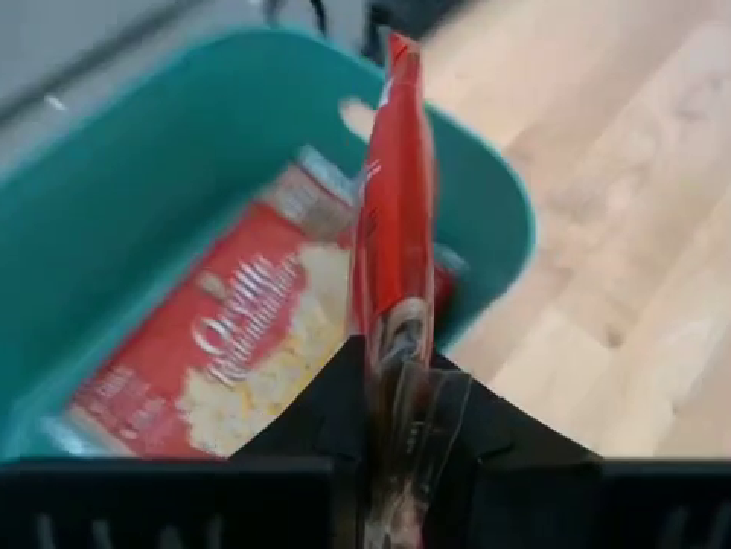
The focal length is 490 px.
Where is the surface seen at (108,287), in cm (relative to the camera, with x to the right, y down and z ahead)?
(-14.3, 0.7, 26.7)

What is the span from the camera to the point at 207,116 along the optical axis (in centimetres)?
25.4

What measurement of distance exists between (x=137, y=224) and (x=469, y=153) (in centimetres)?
17.5

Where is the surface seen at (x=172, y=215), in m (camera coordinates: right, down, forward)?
(-0.110, -0.033, 0.276)

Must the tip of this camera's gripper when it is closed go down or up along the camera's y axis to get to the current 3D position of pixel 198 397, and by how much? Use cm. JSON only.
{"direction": "down", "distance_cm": 3.7}

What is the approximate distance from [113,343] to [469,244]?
20.9cm

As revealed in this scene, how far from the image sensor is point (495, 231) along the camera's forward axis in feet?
0.777

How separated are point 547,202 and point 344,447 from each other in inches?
13.02

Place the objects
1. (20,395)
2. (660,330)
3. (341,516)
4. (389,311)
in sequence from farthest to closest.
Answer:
(660,330), (20,395), (389,311), (341,516)

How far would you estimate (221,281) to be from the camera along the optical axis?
246 millimetres

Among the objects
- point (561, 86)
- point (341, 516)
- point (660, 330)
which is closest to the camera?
point (341, 516)

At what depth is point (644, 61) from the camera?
1.400 ft

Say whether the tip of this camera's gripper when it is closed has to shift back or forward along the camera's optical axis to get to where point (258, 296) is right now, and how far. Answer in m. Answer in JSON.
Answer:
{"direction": "forward", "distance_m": 0.135}

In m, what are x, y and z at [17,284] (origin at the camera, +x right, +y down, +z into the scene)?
(-0.160, 0.005, 0.216)

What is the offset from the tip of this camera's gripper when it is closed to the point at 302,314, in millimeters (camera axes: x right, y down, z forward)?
(-36, 0, 134)

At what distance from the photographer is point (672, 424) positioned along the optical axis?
0.297 m

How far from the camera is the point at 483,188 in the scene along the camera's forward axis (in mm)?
233

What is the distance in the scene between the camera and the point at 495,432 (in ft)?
0.212

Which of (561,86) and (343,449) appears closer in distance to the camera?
(343,449)

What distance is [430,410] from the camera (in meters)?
0.074

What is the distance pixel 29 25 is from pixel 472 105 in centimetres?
149.6

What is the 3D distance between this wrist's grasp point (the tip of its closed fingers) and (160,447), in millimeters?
155

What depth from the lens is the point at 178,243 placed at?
29.2 centimetres

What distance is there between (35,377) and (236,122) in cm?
17.7

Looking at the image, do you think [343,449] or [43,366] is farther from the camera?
[43,366]

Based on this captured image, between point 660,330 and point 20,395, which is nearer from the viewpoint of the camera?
point 20,395

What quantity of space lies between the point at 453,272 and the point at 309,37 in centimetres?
14.0
